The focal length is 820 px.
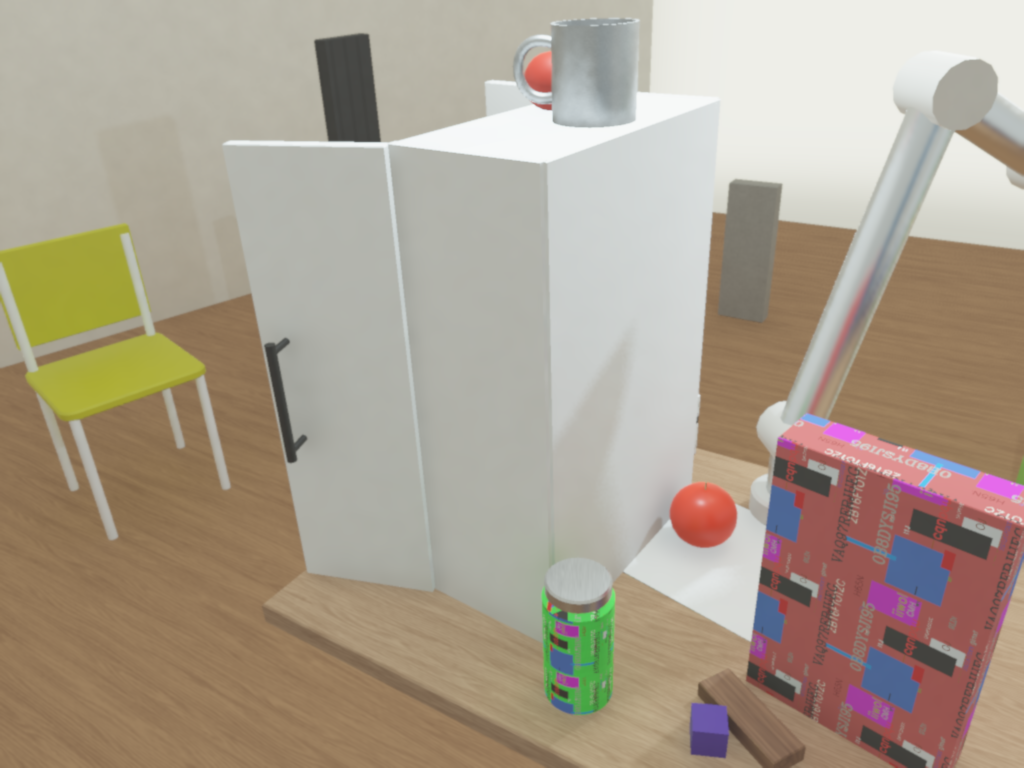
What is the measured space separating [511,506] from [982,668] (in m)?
0.420

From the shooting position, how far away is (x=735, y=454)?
2.863 meters

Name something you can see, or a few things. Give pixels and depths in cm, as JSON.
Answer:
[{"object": "block", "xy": [752, 721], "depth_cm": 75.0}, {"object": "jar", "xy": [578, 635], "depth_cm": 73.3}]

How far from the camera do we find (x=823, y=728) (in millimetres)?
764

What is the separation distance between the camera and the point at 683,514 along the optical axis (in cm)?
96.8

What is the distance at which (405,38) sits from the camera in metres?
4.600

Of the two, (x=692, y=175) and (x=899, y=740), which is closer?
(x=899, y=740)

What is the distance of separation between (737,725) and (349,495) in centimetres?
45.8

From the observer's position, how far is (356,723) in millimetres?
1916

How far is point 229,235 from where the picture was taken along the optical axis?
4.269 metres

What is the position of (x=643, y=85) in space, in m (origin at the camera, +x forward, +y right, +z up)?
(6.074, 0.977, 2.218)

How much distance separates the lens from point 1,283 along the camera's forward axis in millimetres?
2470

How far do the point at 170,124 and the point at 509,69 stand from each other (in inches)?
86.23

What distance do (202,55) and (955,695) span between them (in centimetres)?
413.6

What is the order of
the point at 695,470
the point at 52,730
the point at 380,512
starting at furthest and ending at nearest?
the point at 52,730 → the point at 695,470 → the point at 380,512

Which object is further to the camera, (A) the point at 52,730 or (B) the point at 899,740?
(A) the point at 52,730

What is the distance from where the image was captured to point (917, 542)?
629 millimetres

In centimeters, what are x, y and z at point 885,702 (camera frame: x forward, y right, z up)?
(70.5, 32.2, -27.5)
